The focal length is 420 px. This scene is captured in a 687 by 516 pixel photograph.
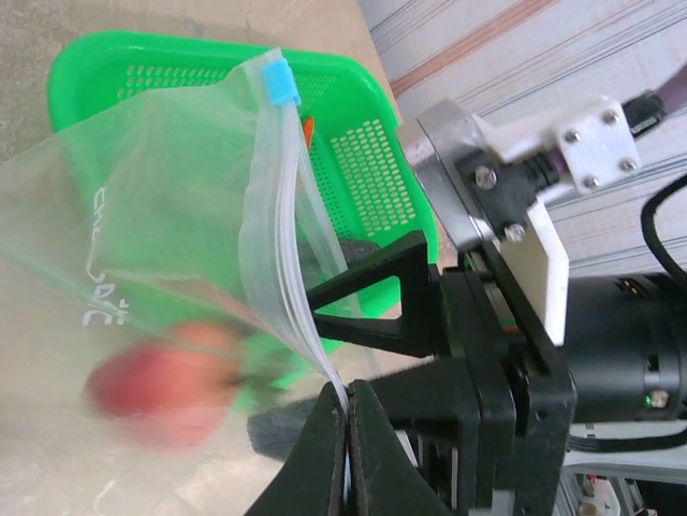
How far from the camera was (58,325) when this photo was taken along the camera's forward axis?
288 mm

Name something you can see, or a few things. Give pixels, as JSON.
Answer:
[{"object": "zip-top bag", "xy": [161, 194]}, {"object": "zipper", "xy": [286, 214]}, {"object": "green mesh basket", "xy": [354, 129]}, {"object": "blurred red apple", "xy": [161, 382]}, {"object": "blue slider", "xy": [279, 81]}]

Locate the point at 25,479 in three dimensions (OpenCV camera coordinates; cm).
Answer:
(-19.7, 14.0, 26.0)

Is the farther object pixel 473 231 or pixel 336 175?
pixel 336 175

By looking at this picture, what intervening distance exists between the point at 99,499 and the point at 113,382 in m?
0.08

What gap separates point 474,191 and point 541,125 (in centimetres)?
2.4

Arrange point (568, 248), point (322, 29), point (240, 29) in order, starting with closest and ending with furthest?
point (240, 29)
point (322, 29)
point (568, 248)

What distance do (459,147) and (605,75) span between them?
642 mm

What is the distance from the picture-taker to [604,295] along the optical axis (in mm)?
151

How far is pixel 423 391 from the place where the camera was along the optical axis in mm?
122

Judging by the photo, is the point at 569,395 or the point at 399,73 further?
the point at 399,73

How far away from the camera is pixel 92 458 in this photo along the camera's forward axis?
0.943ft

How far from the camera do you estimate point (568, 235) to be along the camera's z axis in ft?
2.27

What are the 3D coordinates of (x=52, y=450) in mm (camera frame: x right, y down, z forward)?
(-189, 128, 272)

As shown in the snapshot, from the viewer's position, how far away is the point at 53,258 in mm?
292

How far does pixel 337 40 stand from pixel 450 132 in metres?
0.60

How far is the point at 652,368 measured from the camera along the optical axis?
0.14 m

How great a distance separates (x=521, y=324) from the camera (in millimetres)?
136
